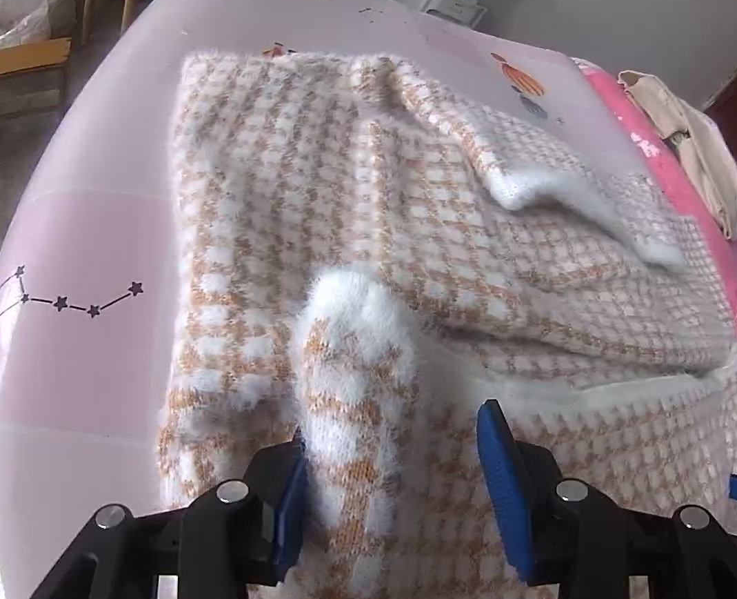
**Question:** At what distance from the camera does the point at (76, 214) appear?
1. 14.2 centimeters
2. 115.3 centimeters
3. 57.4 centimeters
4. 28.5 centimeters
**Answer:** 1

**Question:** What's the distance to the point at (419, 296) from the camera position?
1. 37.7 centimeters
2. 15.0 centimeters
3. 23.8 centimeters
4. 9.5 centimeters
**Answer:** 2

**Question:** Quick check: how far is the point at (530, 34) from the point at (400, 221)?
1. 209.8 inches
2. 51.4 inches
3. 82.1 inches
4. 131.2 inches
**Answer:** 3

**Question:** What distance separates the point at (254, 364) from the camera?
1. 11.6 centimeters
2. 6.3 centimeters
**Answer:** 1

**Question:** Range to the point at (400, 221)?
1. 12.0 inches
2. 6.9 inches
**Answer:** 2

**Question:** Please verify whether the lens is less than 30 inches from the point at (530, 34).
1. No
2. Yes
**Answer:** 1

